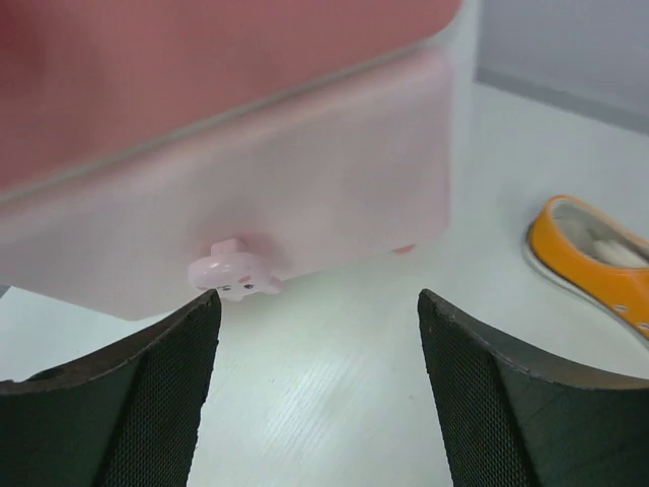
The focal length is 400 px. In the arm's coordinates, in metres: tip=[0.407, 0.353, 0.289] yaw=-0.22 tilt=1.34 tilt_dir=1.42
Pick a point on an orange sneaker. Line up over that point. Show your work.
Orange sneaker: pixel (575, 246)
Going straight down, the gripper lands at: (391, 386)
Error right in the image: about 0.170 m
Error up in the image: about 0.101 m
Image right, in the arm's axes = (cos(yaw), sin(yaw)) = (cos(-0.22), sin(-0.22)) = (0.976, -0.218)
Image up, in the arm's axes = (-sin(yaw), cos(yaw)) = (0.218, 0.976)
Move = error right * image right + error up * image up = 0.170 * (0.976, -0.218) + 0.101 * (0.218, 0.976) = (0.188, 0.062) m
Goal = tip + move = (0.407, 0.353) + (0.188, 0.062) = (0.595, 0.415) m
Distance to move = sqrt(0.188^2 + 0.062^2) = 0.198 m
Lined up before the move (within 0.02 m)? 0.198 >= 0.02, so no
